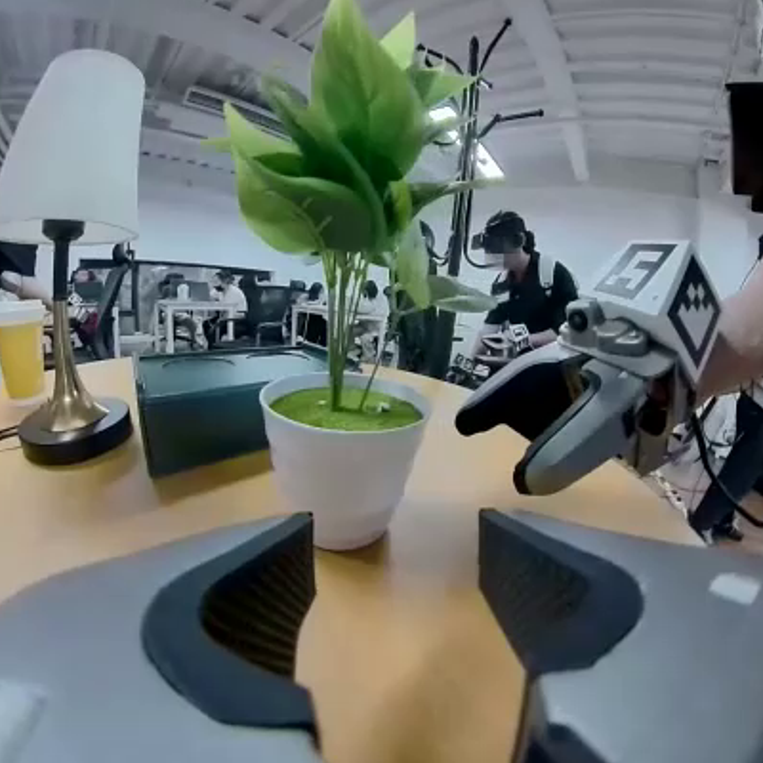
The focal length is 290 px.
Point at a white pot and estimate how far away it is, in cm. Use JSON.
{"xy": [348, 477], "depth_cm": 14.6}
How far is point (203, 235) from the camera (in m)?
4.176
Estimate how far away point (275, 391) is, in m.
0.190
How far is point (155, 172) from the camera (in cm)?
321.8
